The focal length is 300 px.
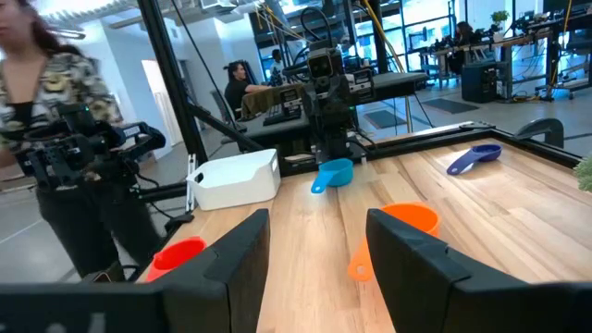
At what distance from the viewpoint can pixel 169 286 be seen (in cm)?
3.6

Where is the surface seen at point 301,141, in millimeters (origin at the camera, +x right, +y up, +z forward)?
(32, 103, 1135)

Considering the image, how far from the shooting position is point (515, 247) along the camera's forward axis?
13.93 inches

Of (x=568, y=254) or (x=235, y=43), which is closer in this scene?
(x=568, y=254)

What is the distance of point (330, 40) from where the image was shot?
0.624 m

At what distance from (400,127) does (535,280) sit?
3349 mm

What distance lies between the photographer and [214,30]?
4529 millimetres

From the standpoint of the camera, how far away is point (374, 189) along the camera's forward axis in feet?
1.944

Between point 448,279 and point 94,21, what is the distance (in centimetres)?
586.9

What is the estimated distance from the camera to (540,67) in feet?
13.950

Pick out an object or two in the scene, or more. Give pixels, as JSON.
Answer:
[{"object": "person", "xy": [85, 87]}]

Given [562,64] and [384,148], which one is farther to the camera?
[562,64]

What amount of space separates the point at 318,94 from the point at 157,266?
1.341 feet

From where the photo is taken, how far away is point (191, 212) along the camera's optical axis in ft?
2.261

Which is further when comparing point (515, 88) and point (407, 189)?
point (515, 88)

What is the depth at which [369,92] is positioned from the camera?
22.85 inches

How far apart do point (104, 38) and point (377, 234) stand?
5.810 metres

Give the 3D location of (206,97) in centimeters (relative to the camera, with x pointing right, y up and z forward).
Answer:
(-137.2, 113.1, 479.9)
